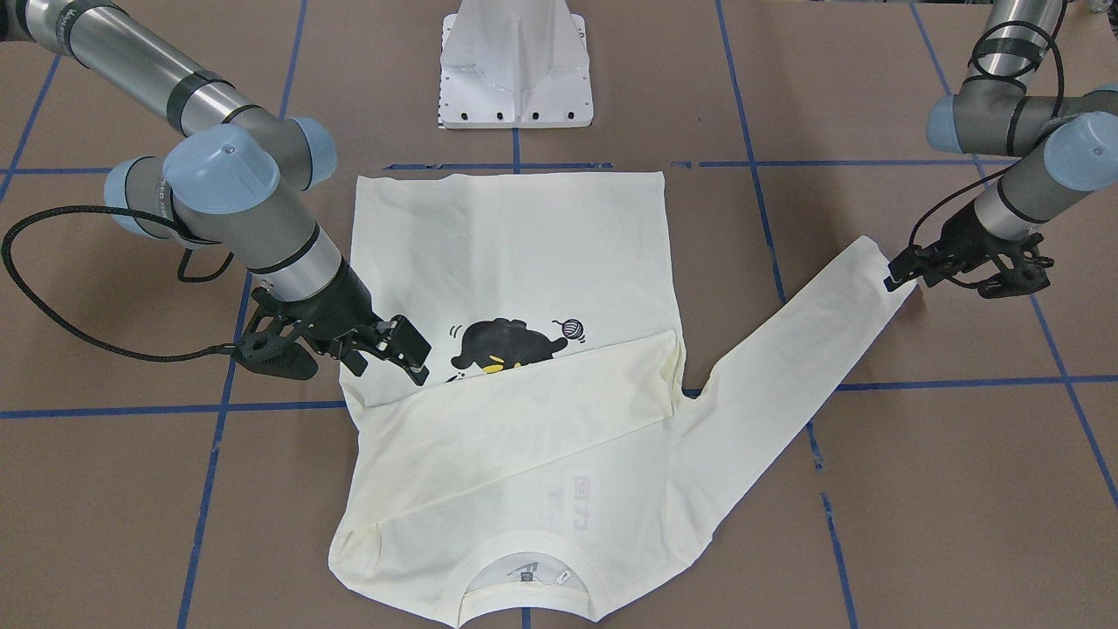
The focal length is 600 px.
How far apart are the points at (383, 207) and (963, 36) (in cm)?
116.9
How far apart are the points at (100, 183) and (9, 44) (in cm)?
37.9
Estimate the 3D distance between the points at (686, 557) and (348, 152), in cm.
80.4
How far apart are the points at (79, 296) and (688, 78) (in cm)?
104.2
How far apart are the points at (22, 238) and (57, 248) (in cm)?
4.9
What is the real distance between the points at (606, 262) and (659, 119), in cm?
31.5
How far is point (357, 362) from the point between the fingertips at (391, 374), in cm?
4.5
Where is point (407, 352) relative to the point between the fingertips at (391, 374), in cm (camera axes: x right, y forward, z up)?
4.1, -8.8, 3.1
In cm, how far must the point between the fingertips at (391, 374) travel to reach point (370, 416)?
12.1
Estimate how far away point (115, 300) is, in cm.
86.4
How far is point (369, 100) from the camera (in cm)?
104.9
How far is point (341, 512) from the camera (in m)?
0.756
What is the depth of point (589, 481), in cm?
78.9
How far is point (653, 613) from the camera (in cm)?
72.9
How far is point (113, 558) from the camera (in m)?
0.728
